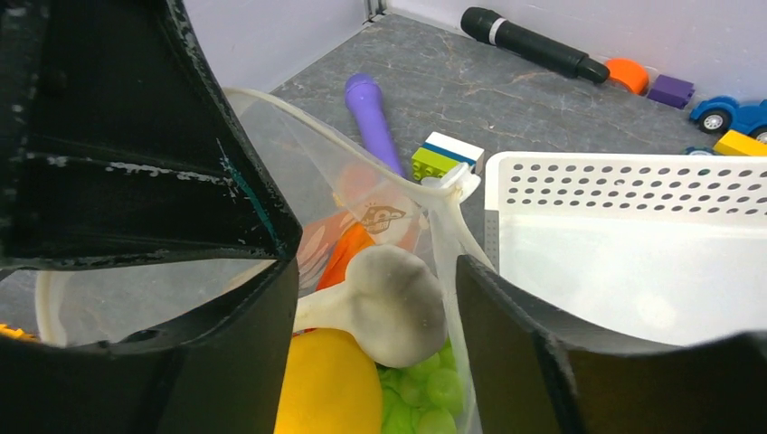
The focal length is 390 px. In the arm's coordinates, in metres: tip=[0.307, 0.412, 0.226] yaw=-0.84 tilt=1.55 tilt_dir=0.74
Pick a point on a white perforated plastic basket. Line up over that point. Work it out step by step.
White perforated plastic basket: at (627, 234)
Spot straight below the gripper: (385, 294)
Gap right in the picture ≈ 0.213 m
Gap up in the picture ≈ 0.139 m
Picture right, in the arm's axes = (cos(yaw), sin(yaw)) = (cos(-0.84), sin(-0.84)) = (0.667, -0.745)
Picture up, in the arm's axes = (-sin(yaw), cos(yaw)) = (0.745, 0.667)
Move = gap right × picture right + gap up × picture up = 0.213 × (0.667, -0.745) + 0.139 × (0.745, 0.667) = (0.246, -0.066) m
New position = tip + move = (0.307, 0.412) + (0.246, -0.066) = (0.553, 0.346) m
Distance to move = √(0.246² + (-0.066)²) = 0.255 m
Lined up already (within 0.02 m)? 0.255 ≥ 0.02, so no
